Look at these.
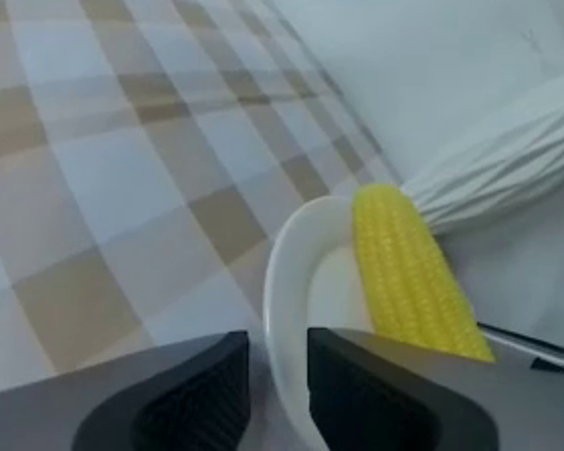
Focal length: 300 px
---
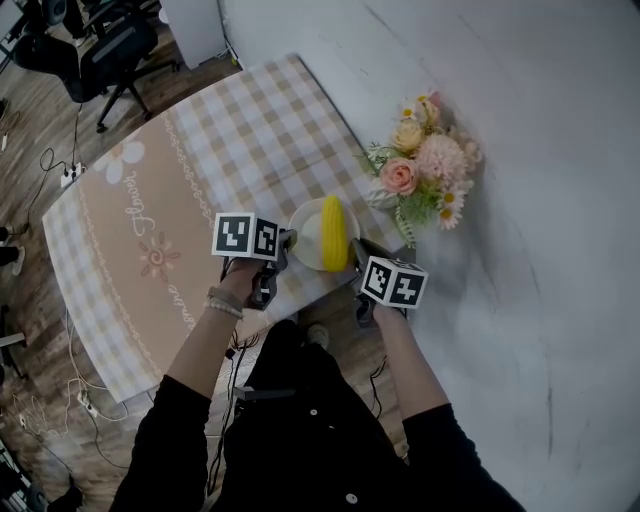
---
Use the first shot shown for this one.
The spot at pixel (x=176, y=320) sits 0.106 meters from the camera.
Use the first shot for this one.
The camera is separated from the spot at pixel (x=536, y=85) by 0.198 meters.
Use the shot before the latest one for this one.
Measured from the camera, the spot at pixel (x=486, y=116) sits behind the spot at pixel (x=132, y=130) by 0.107 meters.
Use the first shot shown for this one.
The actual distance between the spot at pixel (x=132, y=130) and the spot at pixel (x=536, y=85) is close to 0.302 meters.
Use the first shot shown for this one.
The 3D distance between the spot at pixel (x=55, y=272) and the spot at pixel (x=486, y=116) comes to 0.312 meters.
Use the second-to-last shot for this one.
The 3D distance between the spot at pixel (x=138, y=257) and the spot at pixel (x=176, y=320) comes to 0.027 meters.
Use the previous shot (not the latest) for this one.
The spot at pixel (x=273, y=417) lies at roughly 0.124 meters from the camera.
